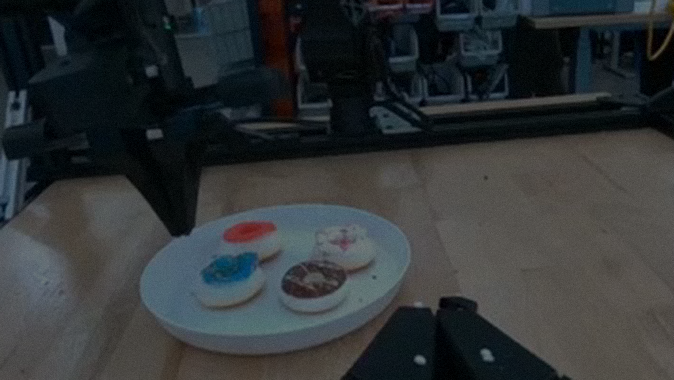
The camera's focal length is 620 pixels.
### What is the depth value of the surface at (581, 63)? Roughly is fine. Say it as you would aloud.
two hundred thirty-nine centimetres

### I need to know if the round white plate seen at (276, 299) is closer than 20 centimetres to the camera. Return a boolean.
false

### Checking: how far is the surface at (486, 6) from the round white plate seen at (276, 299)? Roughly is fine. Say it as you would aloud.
two hundred five centimetres

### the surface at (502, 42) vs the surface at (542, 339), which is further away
the surface at (502, 42)

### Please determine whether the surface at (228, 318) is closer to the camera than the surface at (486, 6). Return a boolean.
true

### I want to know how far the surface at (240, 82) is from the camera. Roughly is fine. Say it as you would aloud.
thirty-seven centimetres

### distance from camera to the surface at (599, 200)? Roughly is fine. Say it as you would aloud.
fifty-five centimetres

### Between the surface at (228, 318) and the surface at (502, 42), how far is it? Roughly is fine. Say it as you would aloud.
two hundred three centimetres

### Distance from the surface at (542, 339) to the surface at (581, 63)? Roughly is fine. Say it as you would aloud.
two hundred twenty-seven centimetres

